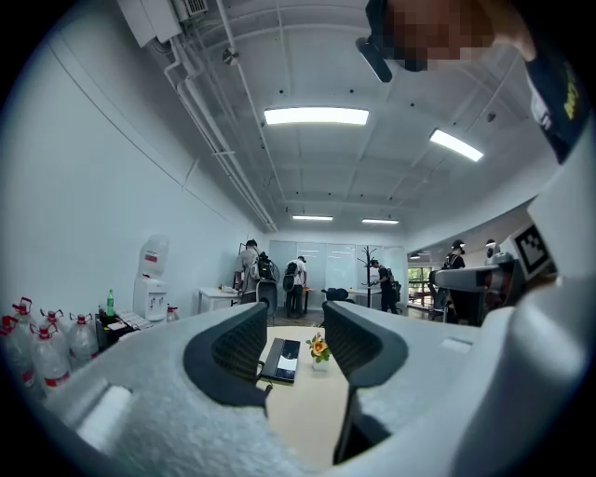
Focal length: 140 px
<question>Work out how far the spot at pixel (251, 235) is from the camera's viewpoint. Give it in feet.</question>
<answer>About 13.8 feet from the camera.</answer>
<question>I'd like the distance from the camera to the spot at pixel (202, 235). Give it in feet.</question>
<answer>7.0 feet.</answer>
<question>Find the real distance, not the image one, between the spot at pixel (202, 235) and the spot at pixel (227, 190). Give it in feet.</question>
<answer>~3.9 feet</answer>
